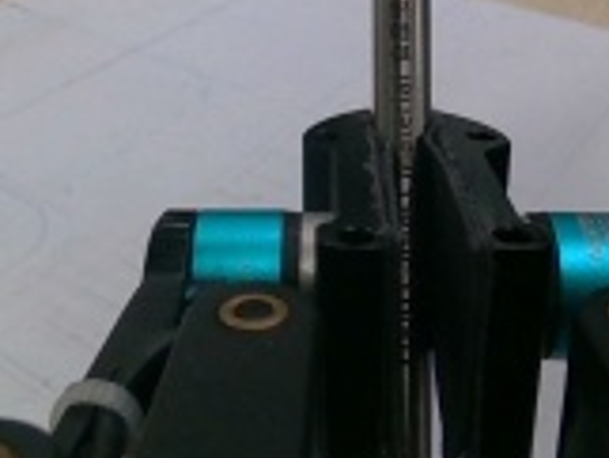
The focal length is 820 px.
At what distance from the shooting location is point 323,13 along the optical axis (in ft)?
1.723

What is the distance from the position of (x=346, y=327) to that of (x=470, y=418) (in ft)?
0.051

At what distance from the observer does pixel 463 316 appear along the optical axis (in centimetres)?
8.4

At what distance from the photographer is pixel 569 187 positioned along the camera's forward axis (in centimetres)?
37.4

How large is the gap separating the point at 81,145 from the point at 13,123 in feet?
0.147

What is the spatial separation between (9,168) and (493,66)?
27.0 centimetres

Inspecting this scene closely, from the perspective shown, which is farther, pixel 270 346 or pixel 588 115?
pixel 588 115

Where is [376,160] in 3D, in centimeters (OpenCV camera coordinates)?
(0.8, -0.8, 9.4)

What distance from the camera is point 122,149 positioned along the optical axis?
397mm

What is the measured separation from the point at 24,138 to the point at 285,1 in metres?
0.213

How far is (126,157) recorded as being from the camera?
0.391m

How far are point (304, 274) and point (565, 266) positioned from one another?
0.026 m

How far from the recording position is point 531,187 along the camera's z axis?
0.374 meters

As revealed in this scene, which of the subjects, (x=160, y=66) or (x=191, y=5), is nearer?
(x=160, y=66)

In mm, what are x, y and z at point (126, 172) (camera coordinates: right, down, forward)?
(-82, -27, 382)

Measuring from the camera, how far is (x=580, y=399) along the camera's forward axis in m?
0.074

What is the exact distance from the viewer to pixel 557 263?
0.082 meters

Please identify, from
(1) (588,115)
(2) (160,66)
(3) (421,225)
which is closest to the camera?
(3) (421,225)

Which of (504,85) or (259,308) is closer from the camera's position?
(259,308)

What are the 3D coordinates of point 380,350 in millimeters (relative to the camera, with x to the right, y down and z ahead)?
(8, 12, 83)

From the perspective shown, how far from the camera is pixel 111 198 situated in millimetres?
366

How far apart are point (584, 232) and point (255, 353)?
0.123ft

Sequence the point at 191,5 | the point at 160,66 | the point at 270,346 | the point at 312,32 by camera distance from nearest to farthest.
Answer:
the point at 270,346 → the point at 160,66 → the point at 312,32 → the point at 191,5
